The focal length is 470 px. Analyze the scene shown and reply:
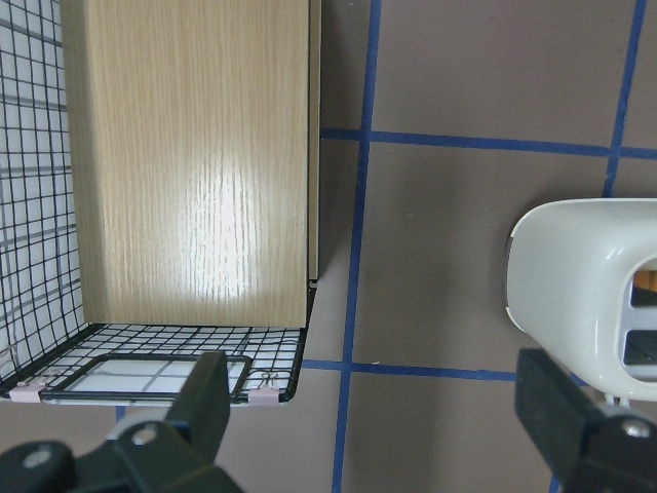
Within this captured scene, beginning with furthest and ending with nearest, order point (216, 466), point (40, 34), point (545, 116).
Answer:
point (545, 116)
point (40, 34)
point (216, 466)

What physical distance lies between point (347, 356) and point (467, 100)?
0.282m

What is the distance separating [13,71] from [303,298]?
303 millimetres

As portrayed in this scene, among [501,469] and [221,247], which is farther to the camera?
[501,469]

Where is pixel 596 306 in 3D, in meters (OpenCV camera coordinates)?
(0.181, 0.042, 0.326)

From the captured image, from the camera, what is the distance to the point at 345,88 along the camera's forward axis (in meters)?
0.456

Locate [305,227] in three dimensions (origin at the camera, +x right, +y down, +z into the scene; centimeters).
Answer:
(-2.6, -1.7, 45.1)

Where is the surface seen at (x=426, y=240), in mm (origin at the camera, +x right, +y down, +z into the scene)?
(93, -5, 474)

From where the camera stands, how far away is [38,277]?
1.322 feet

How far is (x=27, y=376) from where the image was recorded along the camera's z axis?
35.6 centimetres

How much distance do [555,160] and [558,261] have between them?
136 millimetres

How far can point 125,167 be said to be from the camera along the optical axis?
418 millimetres

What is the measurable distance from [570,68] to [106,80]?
0.427 metres

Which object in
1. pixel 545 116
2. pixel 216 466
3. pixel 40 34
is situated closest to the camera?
pixel 216 466

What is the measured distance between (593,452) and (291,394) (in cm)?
24.5

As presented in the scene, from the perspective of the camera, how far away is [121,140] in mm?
415

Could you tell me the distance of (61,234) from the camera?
0.427m

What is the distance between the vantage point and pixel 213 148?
1.393 ft

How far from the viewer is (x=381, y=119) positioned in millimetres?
461

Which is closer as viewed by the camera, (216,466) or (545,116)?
(216,466)

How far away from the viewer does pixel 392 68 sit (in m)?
0.456

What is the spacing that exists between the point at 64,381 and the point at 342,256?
0.258 metres
